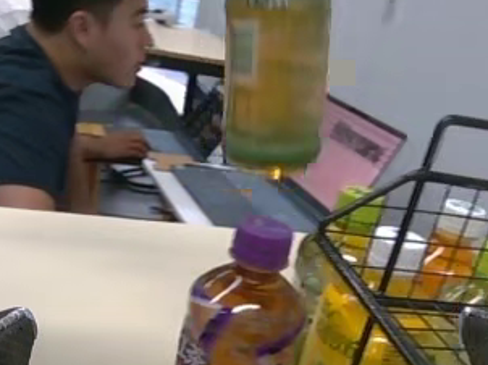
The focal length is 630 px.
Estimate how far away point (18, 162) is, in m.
0.876
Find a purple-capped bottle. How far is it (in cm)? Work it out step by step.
Location: (244, 315)
Edges: (182, 335), (291, 360)
Span in the image = √((291 − 182)² + (360 − 335)²) = 112 px
Real span ≈ 5.9 cm
Depth = focal length × real span / span in the image = 630 × 5.9 / 112 = 33.2 cm
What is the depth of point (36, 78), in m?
0.916
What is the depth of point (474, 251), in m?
0.402
